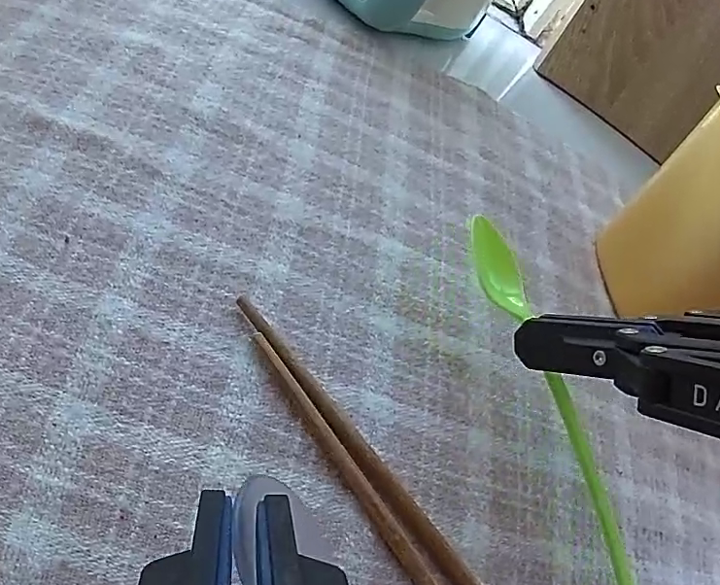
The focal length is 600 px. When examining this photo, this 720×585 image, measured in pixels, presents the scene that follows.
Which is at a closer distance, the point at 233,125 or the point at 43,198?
the point at 43,198

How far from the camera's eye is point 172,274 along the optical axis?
0.204 m

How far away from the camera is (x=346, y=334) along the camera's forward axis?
227 mm

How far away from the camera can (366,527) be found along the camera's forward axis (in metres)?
0.187

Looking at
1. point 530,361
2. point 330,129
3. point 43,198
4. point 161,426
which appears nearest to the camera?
point 161,426

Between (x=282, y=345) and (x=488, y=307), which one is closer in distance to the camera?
(x=282, y=345)

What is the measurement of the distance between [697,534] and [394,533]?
20.8cm

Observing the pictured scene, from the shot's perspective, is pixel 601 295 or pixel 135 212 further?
pixel 601 295

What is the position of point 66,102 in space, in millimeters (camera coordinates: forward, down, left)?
(225, -85, 120)

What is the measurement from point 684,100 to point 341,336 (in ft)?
1.599

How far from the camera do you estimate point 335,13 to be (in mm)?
384

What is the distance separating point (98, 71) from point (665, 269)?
0.308m

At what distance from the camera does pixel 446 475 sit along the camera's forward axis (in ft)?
0.702

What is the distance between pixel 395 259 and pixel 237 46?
0.149m

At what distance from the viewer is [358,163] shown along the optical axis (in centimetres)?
29.0

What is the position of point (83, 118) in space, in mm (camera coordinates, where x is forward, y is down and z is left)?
(223, -76, 111)

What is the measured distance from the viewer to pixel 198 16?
306mm

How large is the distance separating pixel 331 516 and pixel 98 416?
0.264ft

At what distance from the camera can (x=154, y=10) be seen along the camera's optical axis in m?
0.292

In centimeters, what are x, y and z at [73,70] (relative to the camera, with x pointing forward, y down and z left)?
(23.8, -10.5, 12.5)

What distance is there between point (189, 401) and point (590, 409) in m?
0.196

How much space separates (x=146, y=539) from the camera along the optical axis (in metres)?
0.150

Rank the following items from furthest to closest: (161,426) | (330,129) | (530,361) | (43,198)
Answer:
(330,129) > (530,361) > (43,198) > (161,426)
